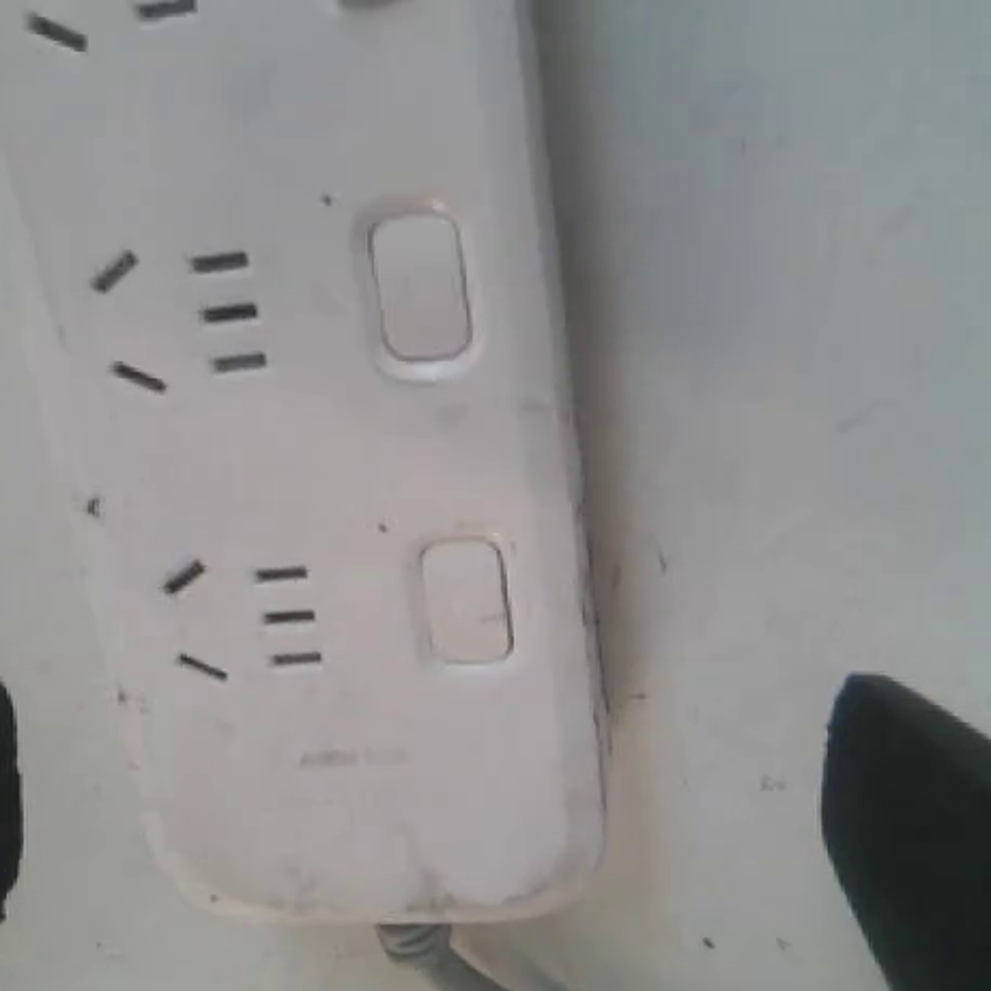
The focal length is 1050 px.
The strip at (310, 497) — how much sideways and how much up or down to line up? No need to be exact. Write numbers in words.
Answer:
One centimetre left / two centimetres up
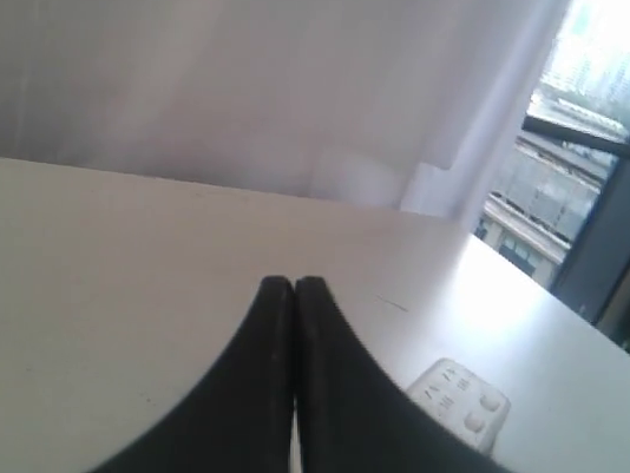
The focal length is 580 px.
The power strip — how much sideways and how much up or down to line up? No need to be exact. Write numbers in words.
Answer:
Thirteen centimetres right / twenty-five centimetres down
